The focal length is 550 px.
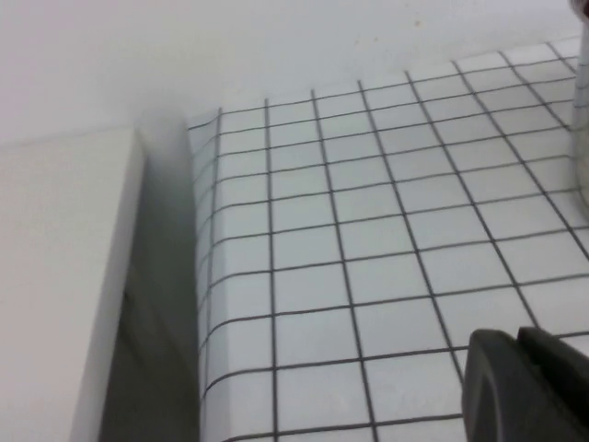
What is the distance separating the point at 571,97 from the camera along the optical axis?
0.474m

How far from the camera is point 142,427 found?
0.641 meters

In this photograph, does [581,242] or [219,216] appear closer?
[581,242]

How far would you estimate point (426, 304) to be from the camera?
0.324 m

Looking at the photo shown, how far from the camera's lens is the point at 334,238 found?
0.378 metres

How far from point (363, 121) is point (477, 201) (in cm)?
14.4

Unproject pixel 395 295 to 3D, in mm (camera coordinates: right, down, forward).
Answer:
(62, 40, 332)

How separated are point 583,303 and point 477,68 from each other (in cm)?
29.9

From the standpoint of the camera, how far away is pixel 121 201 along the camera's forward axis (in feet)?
1.514

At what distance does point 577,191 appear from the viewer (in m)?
0.378

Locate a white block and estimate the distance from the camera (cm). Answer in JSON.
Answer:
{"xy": [55, 277], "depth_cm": 39.3}

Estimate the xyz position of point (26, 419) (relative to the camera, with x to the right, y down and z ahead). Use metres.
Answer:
(-0.144, 0.104, 0.305)

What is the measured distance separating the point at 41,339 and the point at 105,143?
24.2 cm

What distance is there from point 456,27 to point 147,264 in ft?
1.386

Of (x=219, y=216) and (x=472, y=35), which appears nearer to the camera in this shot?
(x=219, y=216)

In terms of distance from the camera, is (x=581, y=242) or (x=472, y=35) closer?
(x=581, y=242)

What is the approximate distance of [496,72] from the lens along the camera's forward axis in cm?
52.6

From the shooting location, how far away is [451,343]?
0.987ft
